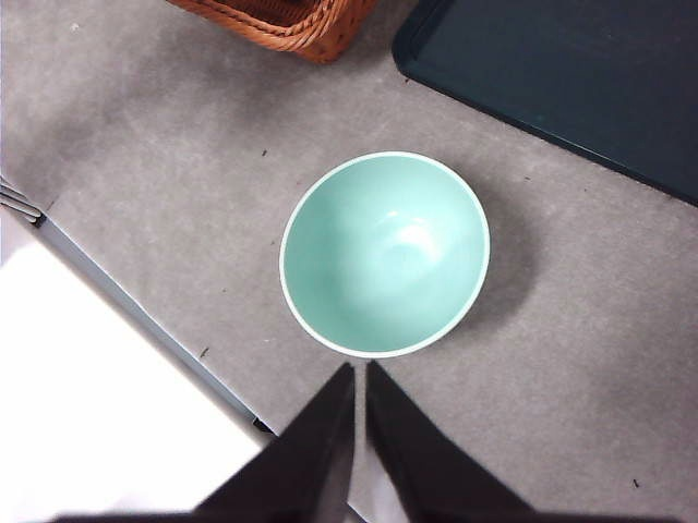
From the viewpoint of this photo, the teal bowl is 32.8 cm away.
Edge to edge, the teal bowl spans 12.3 cm.
